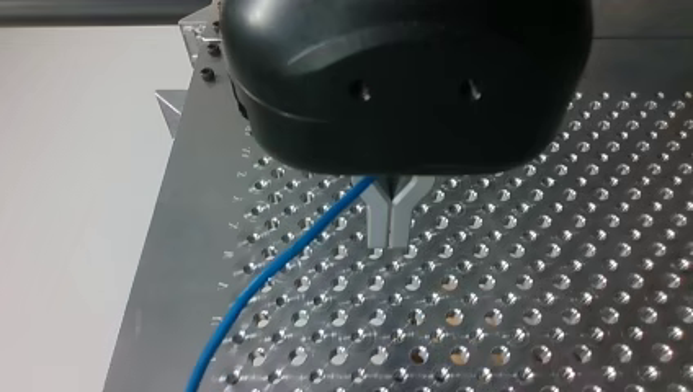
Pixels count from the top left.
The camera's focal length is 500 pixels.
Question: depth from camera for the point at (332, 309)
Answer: About 26.1cm

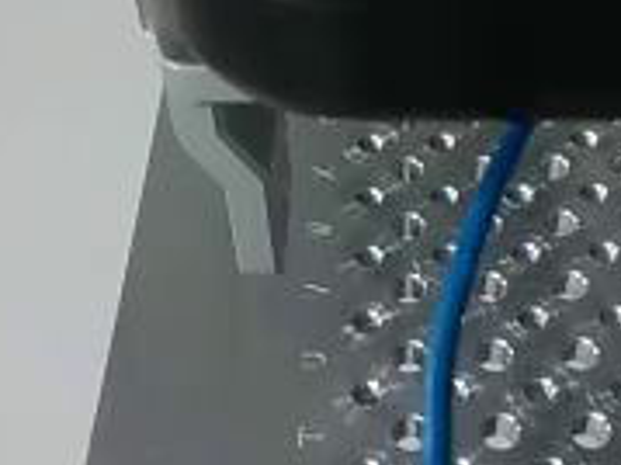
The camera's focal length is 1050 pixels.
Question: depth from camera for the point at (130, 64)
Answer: About 36.9cm

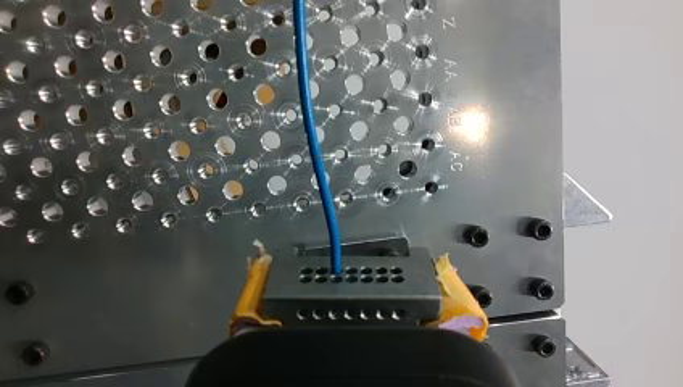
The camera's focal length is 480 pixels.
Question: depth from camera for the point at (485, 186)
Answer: About 22.5cm

